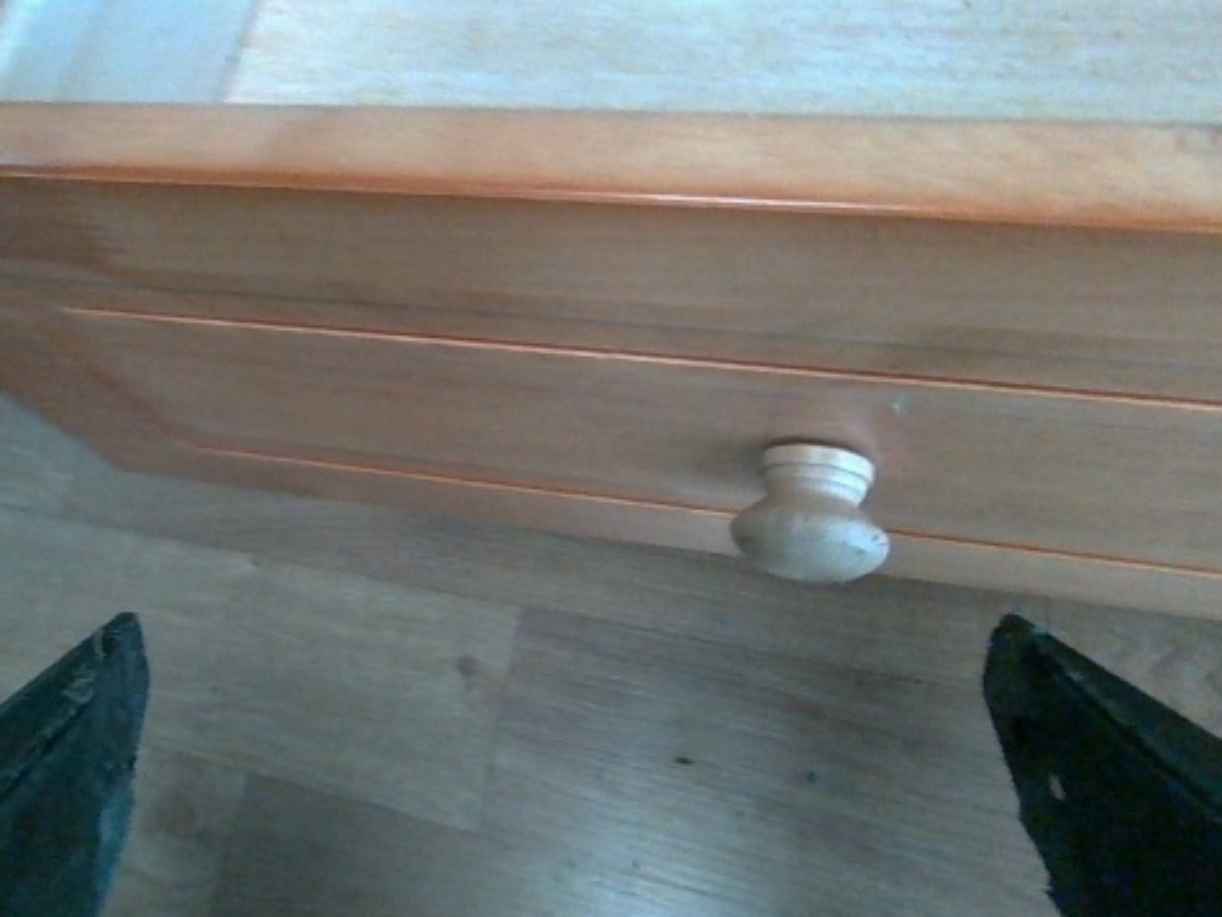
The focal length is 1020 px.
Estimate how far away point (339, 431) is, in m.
0.21
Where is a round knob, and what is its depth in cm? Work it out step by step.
Location: (813, 511)
Edge pixels: (810, 441), (810, 582)
Apparent size = 582 - 441 = 141 px
Actual size: about 2.3 cm
Depth = focal length * actual size / apparent size = 1020 * 2.3 / 141 = 16.6 cm
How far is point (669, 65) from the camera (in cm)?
26.0
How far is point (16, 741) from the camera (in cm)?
7.7
